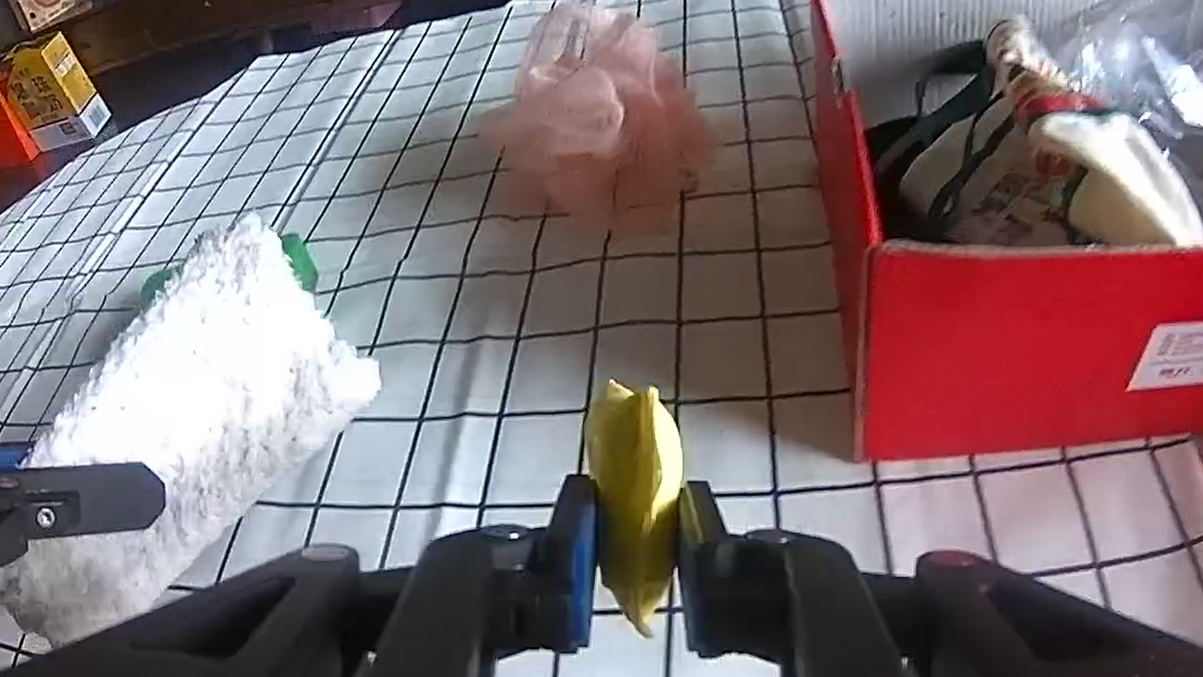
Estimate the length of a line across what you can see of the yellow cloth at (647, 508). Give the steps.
True size ≈ 1.2 cm
Endpoints: (599, 508), (676, 508)
Apparent size = 676 − 599 = 77 px
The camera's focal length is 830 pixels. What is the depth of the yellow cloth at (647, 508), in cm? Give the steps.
Depth = focal length × true size ÷ apparent size = 830 × 1.2 ÷ 77 = 12.9 cm
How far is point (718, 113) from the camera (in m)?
0.48
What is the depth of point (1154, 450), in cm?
27.0
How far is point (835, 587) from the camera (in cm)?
8.9
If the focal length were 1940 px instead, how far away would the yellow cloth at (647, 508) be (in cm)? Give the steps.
Depth = focal length × true size ÷ apparent size = 1940 × 1.2 ÷ 77 = 30.2 cm
